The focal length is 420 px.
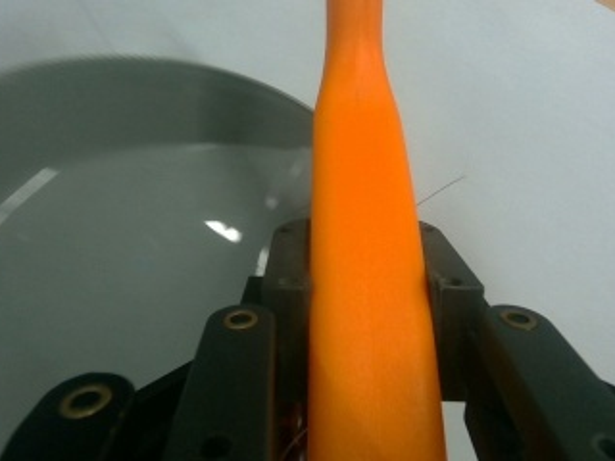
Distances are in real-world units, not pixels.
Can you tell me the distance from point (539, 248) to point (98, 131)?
194 millimetres

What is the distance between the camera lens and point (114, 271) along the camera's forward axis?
157 millimetres

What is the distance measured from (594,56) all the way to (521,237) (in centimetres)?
15.3

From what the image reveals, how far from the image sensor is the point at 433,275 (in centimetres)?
8.1

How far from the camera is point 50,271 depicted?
15.6 cm

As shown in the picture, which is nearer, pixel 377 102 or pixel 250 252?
pixel 377 102

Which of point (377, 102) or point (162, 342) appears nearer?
point (377, 102)

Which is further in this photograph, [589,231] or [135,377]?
[589,231]

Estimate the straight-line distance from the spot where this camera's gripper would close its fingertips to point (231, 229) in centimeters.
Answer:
7.1

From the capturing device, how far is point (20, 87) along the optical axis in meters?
0.16

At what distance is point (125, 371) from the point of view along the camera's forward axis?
0.14m

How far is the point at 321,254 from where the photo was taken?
8.7cm

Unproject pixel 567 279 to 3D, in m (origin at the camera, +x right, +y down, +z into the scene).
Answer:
(0.104, 0.020, 0.163)

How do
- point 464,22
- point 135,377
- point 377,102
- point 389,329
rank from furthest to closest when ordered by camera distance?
point 464,22 → point 135,377 → point 377,102 → point 389,329

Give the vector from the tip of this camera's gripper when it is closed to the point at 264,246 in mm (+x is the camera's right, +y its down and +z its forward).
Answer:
(-28, 0, 54)

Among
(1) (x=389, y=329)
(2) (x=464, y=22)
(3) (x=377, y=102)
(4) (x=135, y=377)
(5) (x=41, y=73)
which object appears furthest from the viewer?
(2) (x=464, y=22)

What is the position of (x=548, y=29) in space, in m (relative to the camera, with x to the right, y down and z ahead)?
(0.152, -0.126, 0.257)

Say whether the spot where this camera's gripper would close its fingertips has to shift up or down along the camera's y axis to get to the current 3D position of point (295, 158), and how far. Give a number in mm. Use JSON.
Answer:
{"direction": "up", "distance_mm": 39}

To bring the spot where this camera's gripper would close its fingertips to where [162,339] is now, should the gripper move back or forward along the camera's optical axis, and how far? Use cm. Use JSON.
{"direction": "forward", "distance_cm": 3.3}

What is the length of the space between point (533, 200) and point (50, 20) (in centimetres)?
27.2

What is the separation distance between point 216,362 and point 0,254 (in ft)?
0.47

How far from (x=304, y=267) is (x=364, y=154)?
0.03 m

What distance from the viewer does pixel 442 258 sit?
87mm

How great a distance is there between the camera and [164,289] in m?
0.15

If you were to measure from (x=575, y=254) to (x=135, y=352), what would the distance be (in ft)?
0.57

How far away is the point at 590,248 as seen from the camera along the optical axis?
0.17 meters

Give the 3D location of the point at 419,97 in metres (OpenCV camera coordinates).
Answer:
(0.059, -0.070, 0.217)
